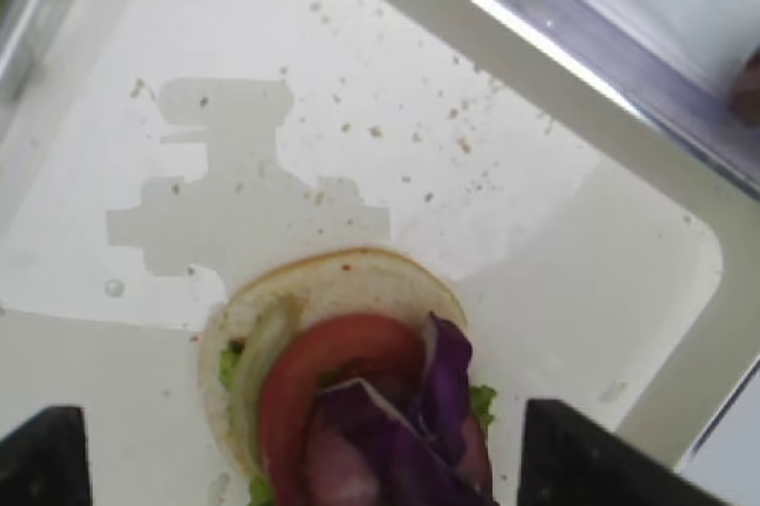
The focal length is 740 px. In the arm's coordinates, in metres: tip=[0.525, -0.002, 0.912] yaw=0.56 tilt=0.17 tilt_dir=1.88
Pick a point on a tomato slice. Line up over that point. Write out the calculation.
Tomato slice: pixel (332, 363)
Where the gripper would land: (286, 305)
Offset right in the picture ≈ 0.013 m
Offset up in the picture ≈ -0.015 m
Picture right, in the arm's axes = (cos(yaw), sin(yaw)) = (cos(0.56), sin(0.56)) = (0.847, 0.531)
Picture up, in the arm's axes = (-sin(yaw), cos(yaw)) = (-0.531, 0.847)
Move = offset right × picture right + offset up × picture up = 0.013 × (0.847, 0.531) + (-0.015) × (-0.531, 0.847) = (0.019, -0.006) m
New position = tip + move = (0.525, -0.002) + (0.019, -0.006) = (0.544, -0.008) m
Length of the move = √(0.019² + (-0.006)²) = 0.01992 m
Lined up before moving (within 0.02 m)? 0.01992 < 0.02, so yes
